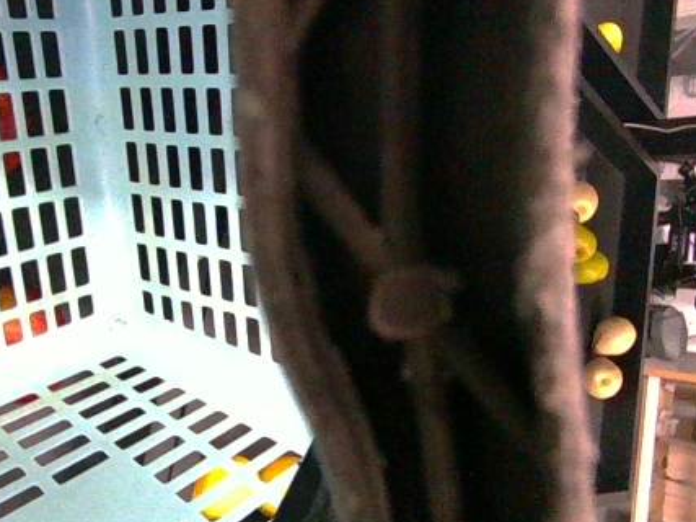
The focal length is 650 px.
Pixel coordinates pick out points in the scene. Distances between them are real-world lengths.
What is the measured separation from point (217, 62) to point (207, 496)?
185 mm

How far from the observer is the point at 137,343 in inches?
13.86

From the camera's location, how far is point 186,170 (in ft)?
1.001

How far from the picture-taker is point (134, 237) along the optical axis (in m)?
0.333

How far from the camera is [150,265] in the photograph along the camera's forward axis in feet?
1.098

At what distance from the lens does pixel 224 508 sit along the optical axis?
0.851 feet

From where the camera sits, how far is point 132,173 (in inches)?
12.64

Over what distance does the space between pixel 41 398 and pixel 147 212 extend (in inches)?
4.08

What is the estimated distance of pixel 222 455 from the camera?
279 mm

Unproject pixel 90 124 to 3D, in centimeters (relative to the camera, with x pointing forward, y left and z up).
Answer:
(31.3, 12.6, 6.7)

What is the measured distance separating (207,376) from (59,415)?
0.071 metres

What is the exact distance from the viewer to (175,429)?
285 mm

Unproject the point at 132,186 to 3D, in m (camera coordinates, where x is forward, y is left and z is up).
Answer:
(0.322, 0.108, 0.037)

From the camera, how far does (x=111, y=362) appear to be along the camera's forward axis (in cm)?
34.5

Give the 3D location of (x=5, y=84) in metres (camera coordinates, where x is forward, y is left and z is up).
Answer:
(0.285, 0.154, 0.080)

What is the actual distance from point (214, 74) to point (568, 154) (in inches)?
9.27
